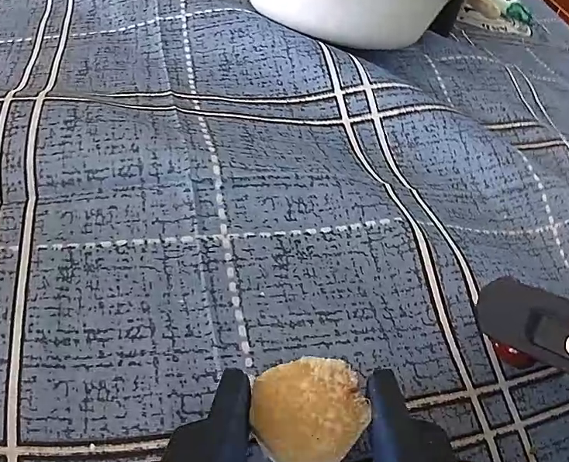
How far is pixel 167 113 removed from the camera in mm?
195

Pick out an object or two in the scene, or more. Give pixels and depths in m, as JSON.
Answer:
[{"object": "blue plaid bedspread", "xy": [125, 170], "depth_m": 0.169}]

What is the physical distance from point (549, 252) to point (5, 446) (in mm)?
226

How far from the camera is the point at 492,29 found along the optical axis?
388 millimetres

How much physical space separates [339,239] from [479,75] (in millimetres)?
196

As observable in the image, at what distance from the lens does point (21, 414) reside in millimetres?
109

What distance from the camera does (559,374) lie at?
15.2 centimetres

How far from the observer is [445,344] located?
0.154 metres

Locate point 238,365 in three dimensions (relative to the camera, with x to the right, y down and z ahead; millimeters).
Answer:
(-14, 39, 134)

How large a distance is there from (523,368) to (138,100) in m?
0.193

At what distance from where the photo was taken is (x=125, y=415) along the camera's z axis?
0.384 feet

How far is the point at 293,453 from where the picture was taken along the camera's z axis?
0.351ft

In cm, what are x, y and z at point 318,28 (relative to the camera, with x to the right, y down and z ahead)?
(1.8, -11.1, 24.5)

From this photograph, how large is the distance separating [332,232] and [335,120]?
76 millimetres

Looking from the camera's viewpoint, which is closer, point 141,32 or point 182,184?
point 182,184

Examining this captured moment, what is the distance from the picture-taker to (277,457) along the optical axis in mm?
110

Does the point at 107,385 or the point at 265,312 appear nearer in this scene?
the point at 107,385

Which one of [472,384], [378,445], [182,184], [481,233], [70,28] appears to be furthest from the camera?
[70,28]
